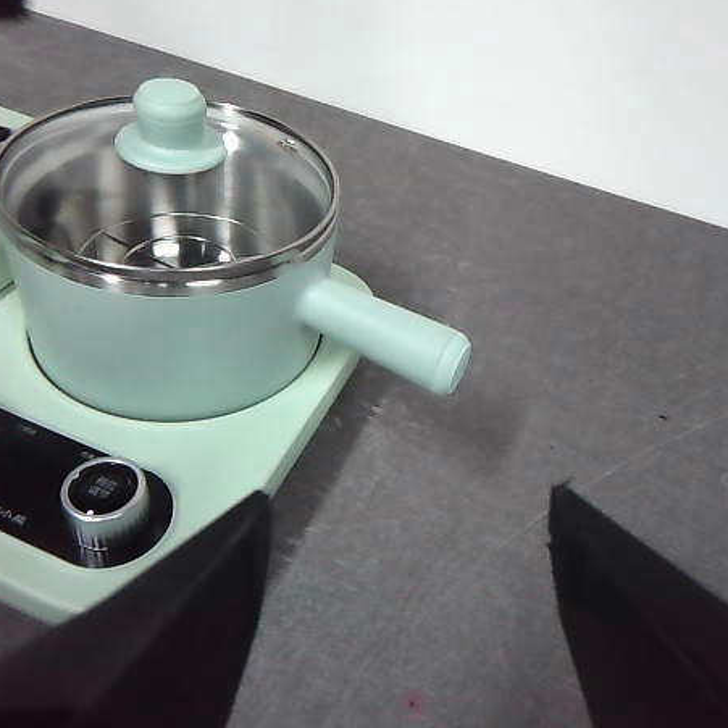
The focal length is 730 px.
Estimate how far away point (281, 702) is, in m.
0.319
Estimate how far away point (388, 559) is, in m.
0.379
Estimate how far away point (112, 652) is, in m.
0.075
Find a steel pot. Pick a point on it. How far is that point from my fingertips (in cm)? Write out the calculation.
Where the fingertips would meet: at (414, 512), depth ≈ 12.3 cm
Steel pot: at (171, 220), depth ≈ 40.3 cm
Ahead = object depth - fingertip depth = 40.3 - 12.3 = 28.0 cm
Right of the fingertips ≈ -13.1 cm
Down from the fingertips ≈ -9.5 cm
Distance = sqrt(ahead^2 + right^2 + down^2) = sqrt(28.0^2 + (-13.1)^2 + (-9.5)^2) = 32.3 cm
